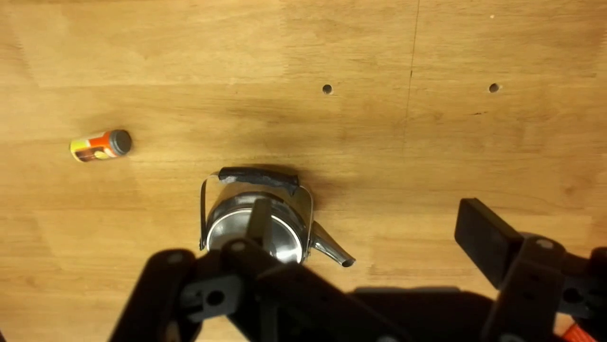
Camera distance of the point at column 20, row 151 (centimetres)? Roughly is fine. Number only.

41

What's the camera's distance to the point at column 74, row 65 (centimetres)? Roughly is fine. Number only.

36

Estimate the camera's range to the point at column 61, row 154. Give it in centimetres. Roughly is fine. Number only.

40

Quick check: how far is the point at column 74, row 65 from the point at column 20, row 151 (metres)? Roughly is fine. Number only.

0.14

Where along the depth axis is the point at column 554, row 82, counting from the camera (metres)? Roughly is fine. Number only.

0.33

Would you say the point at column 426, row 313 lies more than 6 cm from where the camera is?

Yes

